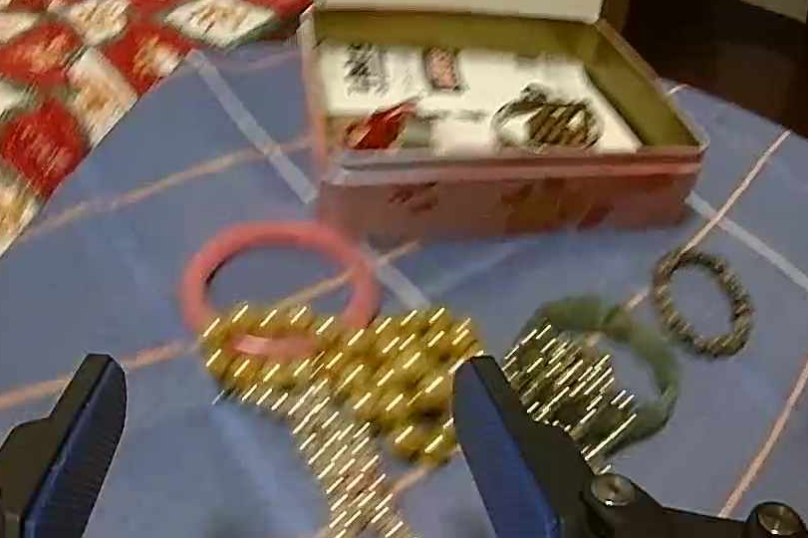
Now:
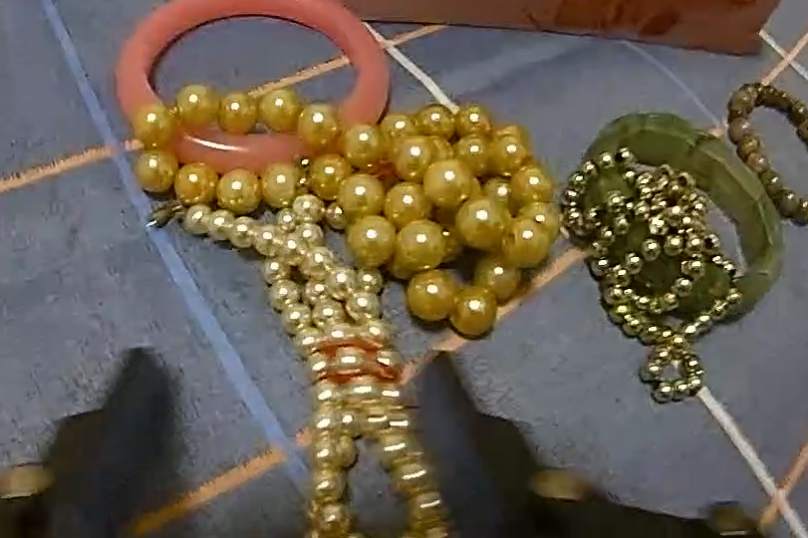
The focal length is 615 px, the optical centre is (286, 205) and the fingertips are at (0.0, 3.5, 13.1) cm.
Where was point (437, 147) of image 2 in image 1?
[410, 339]
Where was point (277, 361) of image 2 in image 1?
[303, 485]
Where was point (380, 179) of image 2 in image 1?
[369, 363]
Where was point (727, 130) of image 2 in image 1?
[649, 293]
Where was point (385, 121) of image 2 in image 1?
[374, 322]
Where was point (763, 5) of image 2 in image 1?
[681, 184]
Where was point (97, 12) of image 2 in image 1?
[160, 242]
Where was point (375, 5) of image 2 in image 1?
[366, 232]
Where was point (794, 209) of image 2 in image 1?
[705, 346]
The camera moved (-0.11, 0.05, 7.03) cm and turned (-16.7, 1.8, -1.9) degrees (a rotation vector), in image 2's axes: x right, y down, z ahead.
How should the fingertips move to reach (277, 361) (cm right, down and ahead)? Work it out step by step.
Same point in image 1: (303, 485)
Lens distortion: too large to triangulate
Depth by eye ≈ 12.7 cm
Right of the camera = (x - centre x) · depth / focal length = (277 - 286) · 12.7 / 615 = -0.2 cm
Down from the camera = (y - centre y) · depth / focal length = (361 - 205) · 12.7 / 615 = 3.2 cm
Offset = (right, down, depth) - fingertips = (-0.2, 3.2, 12.7) - (0.0, 3.5, 13.1) = (-0.2, -0.3, -0.4) cm
Between the fingers? yes
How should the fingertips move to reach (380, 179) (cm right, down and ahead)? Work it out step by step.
Same point in image 1: (369, 363)
Lens distortion: small
Without the rotation = (369, 363) rotated by (16.7, -1.8, 1.9) degrees = (345, 182)
Shift in x = 345 - 380 = -35 px
Pixels from centre = 345 - 286 = 59 px
Depth = (focal length · move right - pixels from centre · move ahead) / shift = (615 · (-0.11) - 59 · 7.03) / (-35) = (-67.65 - 414.77) / (-35) = -482.42 / (-35) = 13.8 cm
Right of the camera = (x - centre x) · depth / focal length = (380 - 286) · 13.8 / 615 = 2.1 cm
Down from the camera = (y - centre y) · depth / focal length = (179 - 205) · 13.8 / 615 = -0.6 cm
Offset = (right, down, depth) - fingertips = (2.1, -0.6, 13.8) - (0.0, 3.5, 13.1) = (2.1, -4.1, 0.7) cm
Between the fingers? no
